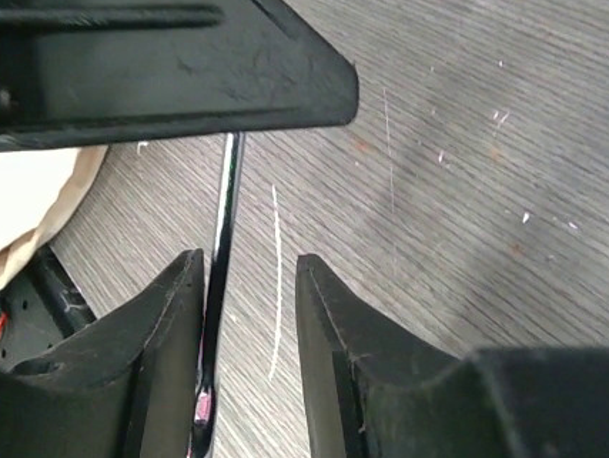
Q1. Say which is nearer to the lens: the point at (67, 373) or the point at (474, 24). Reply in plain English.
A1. The closer one is the point at (67, 373).

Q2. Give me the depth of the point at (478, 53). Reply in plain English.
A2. It's roughly 0.190 m from the lens.

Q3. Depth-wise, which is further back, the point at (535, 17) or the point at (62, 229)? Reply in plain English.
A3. The point at (62, 229) is the more distant one.

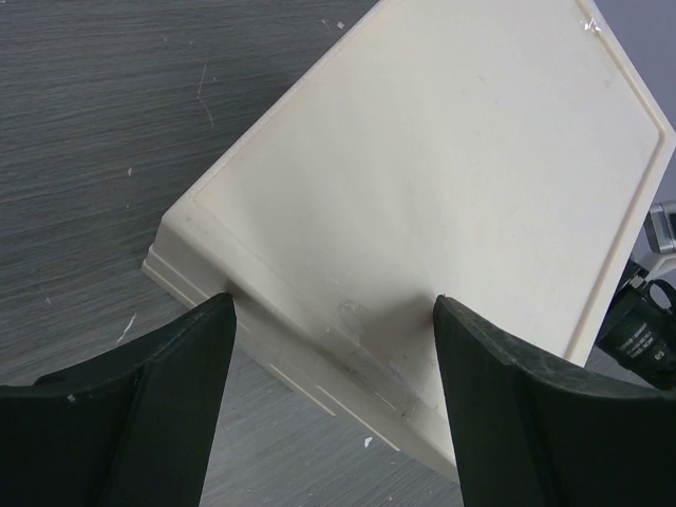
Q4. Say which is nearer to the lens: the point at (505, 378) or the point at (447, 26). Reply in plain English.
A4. The closer one is the point at (505, 378).

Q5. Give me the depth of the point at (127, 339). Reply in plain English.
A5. It's roughly 0.314 m from the lens.

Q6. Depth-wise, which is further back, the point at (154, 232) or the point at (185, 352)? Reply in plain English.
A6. The point at (154, 232) is the more distant one.

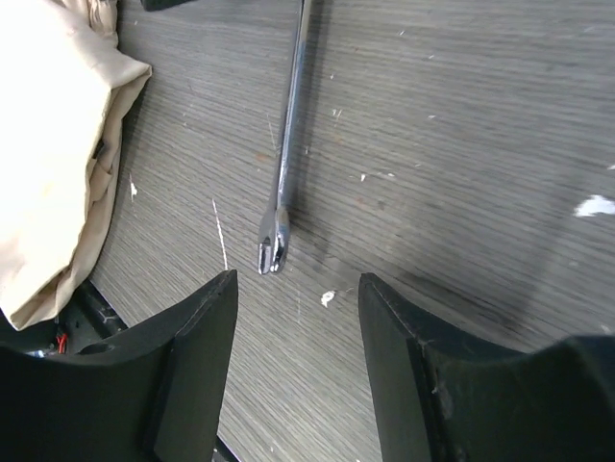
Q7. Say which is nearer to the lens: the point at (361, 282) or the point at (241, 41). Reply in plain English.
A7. The closer one is the point at (361, 282).

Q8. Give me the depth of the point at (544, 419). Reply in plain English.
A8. It's roughly 0.040 m from the lens.

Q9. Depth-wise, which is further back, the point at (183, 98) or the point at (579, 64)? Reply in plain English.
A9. The point at (183, 98) is the more distant one.

